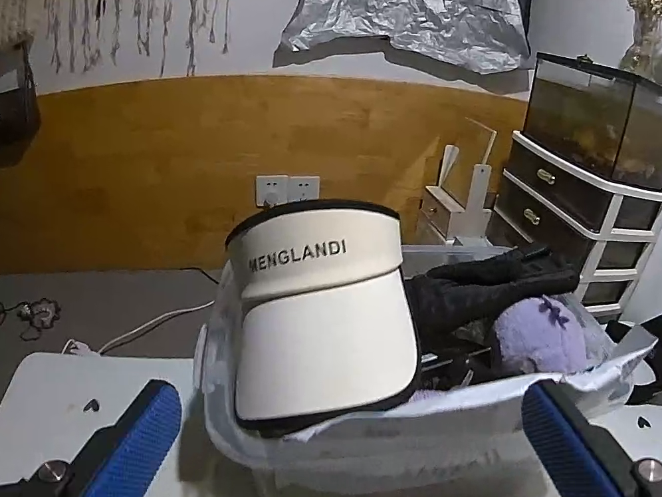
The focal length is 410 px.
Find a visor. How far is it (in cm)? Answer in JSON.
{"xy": [327, 331], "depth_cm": 27.8}
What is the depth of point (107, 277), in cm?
104.9
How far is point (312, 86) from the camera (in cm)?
95.3
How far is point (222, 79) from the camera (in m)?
0.901
